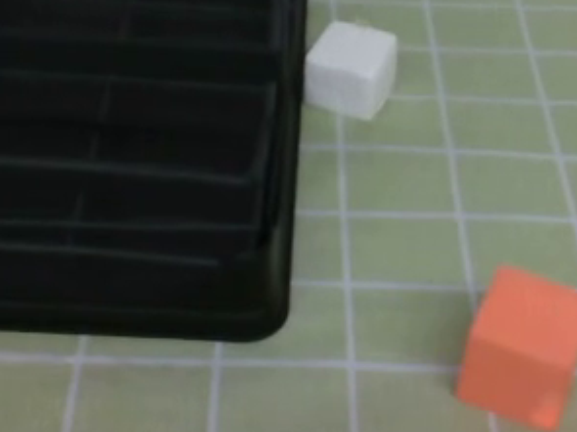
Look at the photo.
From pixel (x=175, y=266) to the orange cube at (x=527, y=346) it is 13.5 centimetres.
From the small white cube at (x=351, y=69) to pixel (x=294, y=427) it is 19.1 centimetres.
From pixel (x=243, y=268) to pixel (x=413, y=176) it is 12.6 centimetres.
